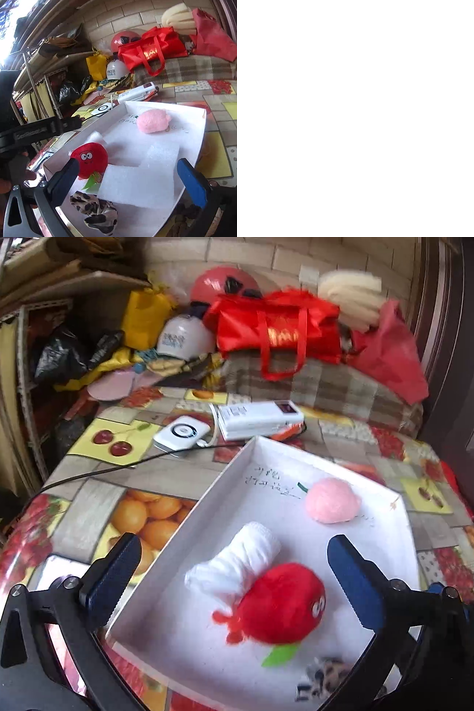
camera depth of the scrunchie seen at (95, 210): 3.9 in
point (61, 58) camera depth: 26.6 in
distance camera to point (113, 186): 4.8 in
